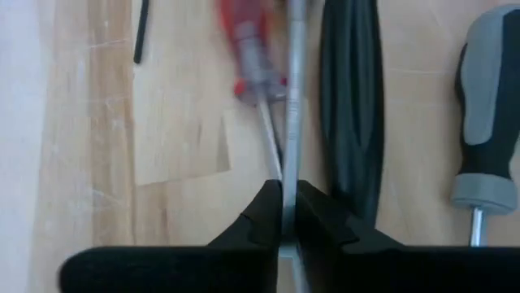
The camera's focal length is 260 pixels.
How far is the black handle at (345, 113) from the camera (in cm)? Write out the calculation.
True span ≈ 2.7 cm
Edges: (321, 113), (383, 113)
Apparent span = 383 − 321 = 62 px
Distance = focal length × true span / apparent span = 260 × 2.7 / 62 = 11.3 cm
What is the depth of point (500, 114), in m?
0.12
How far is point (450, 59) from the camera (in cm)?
15.9
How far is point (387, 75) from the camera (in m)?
0.15
